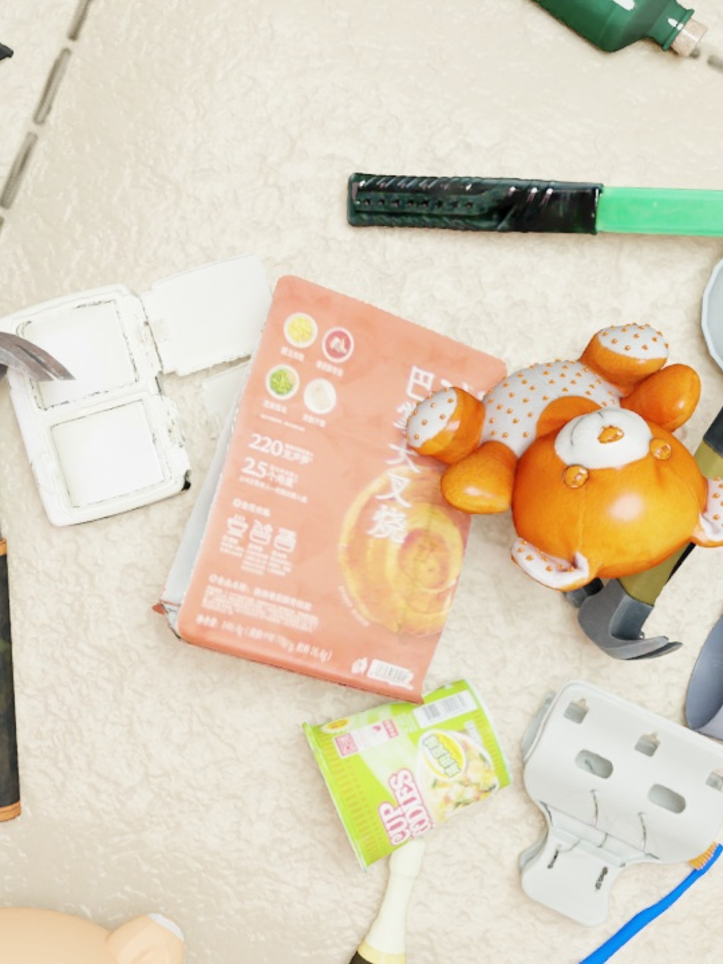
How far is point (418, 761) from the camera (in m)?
0.712
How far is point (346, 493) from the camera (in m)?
0.696
